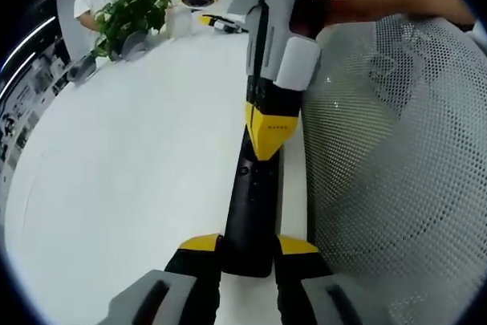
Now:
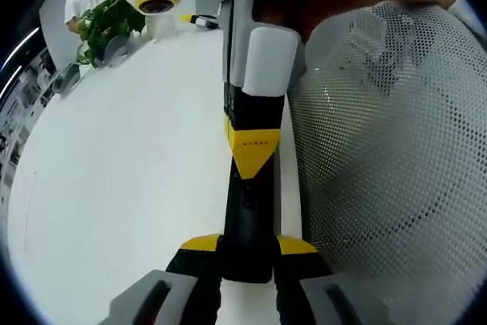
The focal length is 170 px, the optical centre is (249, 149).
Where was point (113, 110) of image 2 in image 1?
[128, 102]
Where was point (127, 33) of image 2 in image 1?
[146, 30]
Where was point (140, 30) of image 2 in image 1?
[158, 29]
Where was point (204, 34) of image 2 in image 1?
[221, 37]
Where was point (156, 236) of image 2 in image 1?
[159, 226]
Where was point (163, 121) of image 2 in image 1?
[177, 117]
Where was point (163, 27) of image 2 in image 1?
[180, 27]
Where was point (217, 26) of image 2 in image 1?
[234, 30]
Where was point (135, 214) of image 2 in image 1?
[141, 203]
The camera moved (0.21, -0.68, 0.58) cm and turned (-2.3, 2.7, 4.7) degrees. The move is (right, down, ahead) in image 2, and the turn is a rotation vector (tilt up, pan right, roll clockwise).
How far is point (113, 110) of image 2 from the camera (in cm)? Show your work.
Match in image 1: (128, 102)
Lens distortion: too large to triangulate
Depth by eye ≈ 21.7 cm
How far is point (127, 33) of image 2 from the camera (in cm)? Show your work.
Match in image 1: (146, 30)
Lens distortion: too large to triangulate
Depth by eye ≈ 35.1 cm
